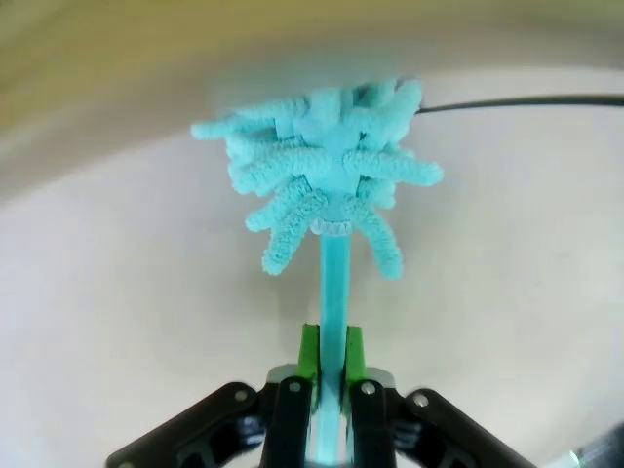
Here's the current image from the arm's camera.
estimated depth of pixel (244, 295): 187 mm
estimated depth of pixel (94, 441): 248 mm
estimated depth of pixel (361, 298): 182 mm
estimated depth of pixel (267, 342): 195 mm
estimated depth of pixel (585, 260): 169 mm
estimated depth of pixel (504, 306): 182 mm
